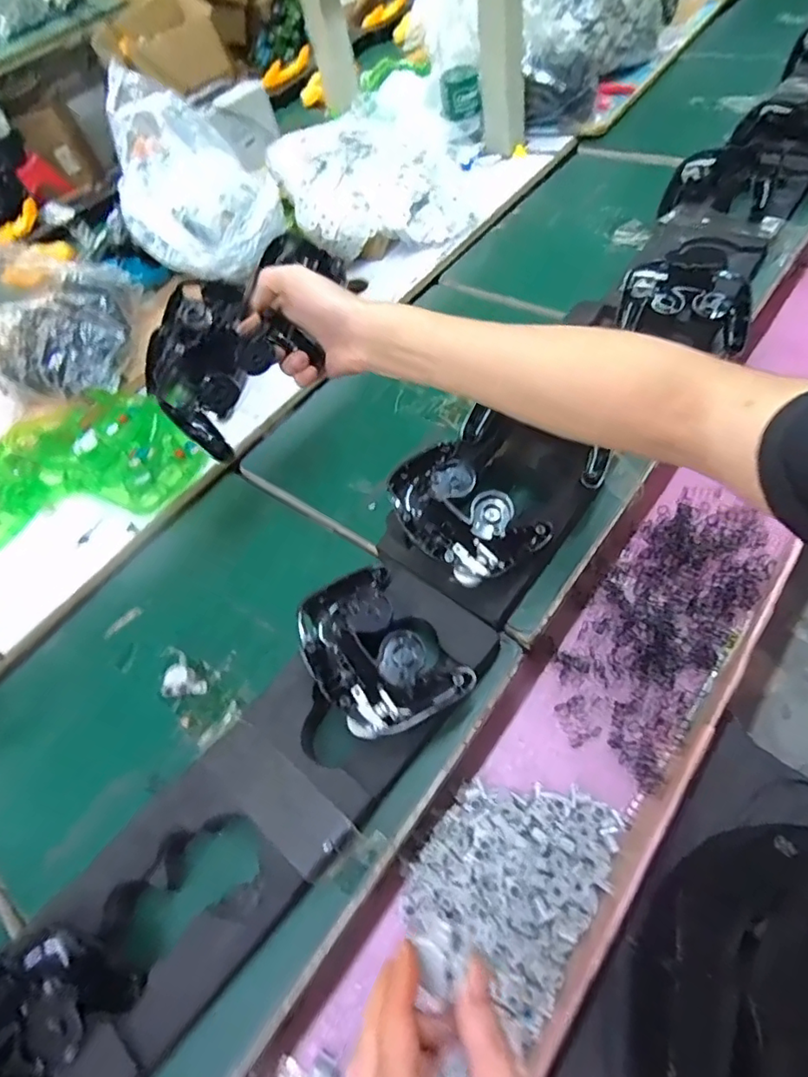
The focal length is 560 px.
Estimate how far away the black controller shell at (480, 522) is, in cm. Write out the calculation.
Edges: (420, 453), (509, 572)
Actual size ≈ 13.4 cm
Size in pixels = √((509 - 420)² + (572 - 453)²) = 149 px
Depth = focal length × actual size / size in pixels = 560 × 13.4 / 149 = 50.4 cm
